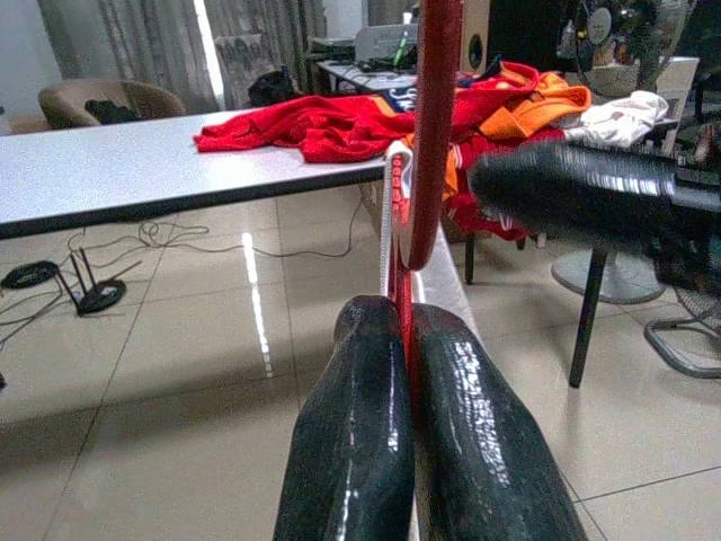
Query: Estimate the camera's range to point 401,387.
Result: The distance from the camera to point 401,387 is 68 mm.
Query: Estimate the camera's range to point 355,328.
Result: The distance from the camera to point 355,328 is 77 mm.
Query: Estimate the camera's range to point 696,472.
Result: The distance from the camera to point 696,472 is 949 mm.
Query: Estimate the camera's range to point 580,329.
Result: The distance from the camera to point 580,329 is 1097 mm.
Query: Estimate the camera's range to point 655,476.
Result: The distance from the camera to point 655,476 is 946 mm.
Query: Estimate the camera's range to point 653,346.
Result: The distance from the camera to point 653,346 is 1269 mm.
